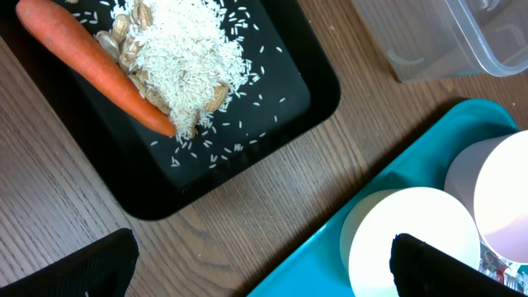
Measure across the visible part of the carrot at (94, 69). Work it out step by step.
Physical size ≈ 2.3 cm
Opposite edges: (86, 79), (107, 55)
Size in pixels = √((107 − 86)² + (79 − 55)²) = 32 px
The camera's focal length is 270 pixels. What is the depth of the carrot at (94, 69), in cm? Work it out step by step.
Distance from the camera = focal length × physical size ÷ size in pixels = 270 × 2.3 ÷ 32 = 19.4 cm
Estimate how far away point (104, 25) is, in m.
0.211
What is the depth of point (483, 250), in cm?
24.7
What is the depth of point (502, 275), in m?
0.239
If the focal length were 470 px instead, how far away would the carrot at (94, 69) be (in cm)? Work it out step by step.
Distance from the camera = focal length × physical size ÷ size in pixels = 470 × 2.3 ÷ 32 = 33.8 cm
